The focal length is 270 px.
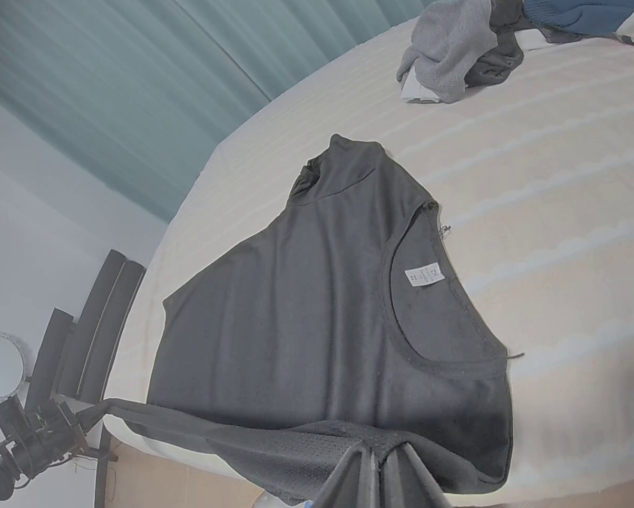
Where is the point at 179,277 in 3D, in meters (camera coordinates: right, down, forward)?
(-0.369, 0.052, 0.709)

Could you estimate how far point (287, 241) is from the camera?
411 mm

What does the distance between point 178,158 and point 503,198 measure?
225.5 cm

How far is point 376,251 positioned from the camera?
28.5 centimetres

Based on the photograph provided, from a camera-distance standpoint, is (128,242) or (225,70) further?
(128,242)

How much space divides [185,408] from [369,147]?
0.48 metres

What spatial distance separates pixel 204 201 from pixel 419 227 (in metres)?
0.87

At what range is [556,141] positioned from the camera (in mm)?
219

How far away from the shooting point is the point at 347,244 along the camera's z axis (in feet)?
1.04

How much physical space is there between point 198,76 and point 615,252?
1.97 metres

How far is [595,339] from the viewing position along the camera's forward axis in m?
0.12

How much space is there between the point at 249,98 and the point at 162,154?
85.7 cm

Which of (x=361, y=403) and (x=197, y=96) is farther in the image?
(x=197, y=96)

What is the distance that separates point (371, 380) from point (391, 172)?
25.1 cm

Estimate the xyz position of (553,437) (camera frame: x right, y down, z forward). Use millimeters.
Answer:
(145, 111, 104)

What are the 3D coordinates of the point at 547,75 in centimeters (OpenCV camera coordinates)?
(31.6, -28.5, 28.2)

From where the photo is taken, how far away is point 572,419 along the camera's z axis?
0.10 meters

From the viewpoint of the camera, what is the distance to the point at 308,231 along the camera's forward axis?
15.29 inches

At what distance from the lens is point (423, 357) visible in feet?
0.62

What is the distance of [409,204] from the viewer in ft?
0.95

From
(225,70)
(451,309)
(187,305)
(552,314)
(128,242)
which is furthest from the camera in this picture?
(128,242)

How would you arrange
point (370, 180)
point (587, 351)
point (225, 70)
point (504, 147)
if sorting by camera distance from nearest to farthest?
point (587, 351), point (504, 147), point (370, 180), point (225, 70)

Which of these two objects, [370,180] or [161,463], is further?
[161,463]
